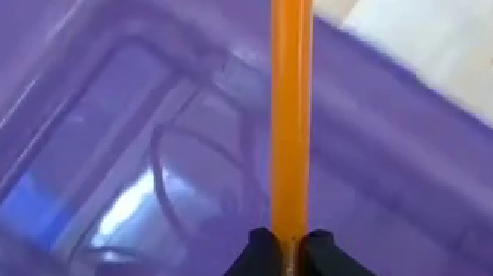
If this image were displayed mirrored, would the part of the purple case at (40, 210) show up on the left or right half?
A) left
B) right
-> B
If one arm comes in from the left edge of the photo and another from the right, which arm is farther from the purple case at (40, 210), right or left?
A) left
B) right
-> B
